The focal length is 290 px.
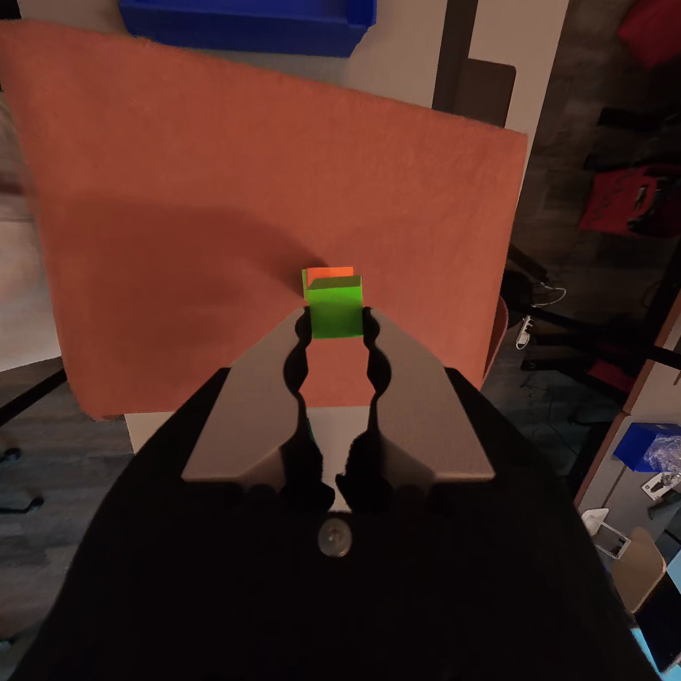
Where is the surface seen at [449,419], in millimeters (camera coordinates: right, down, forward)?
(29, 21, 76)

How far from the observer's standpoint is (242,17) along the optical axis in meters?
0.325

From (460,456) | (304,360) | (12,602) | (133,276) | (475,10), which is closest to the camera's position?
(460,456)

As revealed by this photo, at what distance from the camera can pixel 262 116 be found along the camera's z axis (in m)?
0.209

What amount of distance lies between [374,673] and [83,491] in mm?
2577

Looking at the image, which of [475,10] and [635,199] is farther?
[635,199]

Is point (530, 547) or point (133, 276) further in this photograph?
point (133, 276)

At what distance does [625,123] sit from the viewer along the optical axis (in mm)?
1490

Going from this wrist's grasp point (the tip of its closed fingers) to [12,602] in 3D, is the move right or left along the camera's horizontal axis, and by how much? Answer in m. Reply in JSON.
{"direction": "left", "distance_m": 2.343}

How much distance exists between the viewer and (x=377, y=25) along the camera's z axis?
0.417 metres

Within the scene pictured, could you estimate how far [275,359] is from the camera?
9.8 centimetres

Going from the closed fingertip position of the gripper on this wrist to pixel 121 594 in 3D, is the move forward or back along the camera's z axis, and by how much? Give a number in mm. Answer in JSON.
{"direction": "back", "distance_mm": 109}

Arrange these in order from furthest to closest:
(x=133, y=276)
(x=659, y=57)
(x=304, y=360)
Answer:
(x=659, y=57) → (x=133, y=276) → (x=304, y=360)

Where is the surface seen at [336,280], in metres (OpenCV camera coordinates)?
(-0.002, -0.030, 0.142)

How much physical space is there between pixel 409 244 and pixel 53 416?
2.208 m

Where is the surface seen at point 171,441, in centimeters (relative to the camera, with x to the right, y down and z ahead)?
(-4.2, 2.5, 7.1)

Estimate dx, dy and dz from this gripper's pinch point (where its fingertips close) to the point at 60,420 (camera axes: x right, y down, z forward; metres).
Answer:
(-1.584, 0.467, 1.463)

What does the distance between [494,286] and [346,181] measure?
0.169 metres

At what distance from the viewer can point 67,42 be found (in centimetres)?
17.6

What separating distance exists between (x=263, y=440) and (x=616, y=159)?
7.908ft

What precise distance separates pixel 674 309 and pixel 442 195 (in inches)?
59.65

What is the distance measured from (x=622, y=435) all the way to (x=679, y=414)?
0.285 metres

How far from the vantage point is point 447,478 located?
0.062 m

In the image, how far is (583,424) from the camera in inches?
89.77

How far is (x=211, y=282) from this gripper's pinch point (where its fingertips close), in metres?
0.128

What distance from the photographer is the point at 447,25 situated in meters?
0.430

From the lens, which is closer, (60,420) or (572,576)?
(572,576)
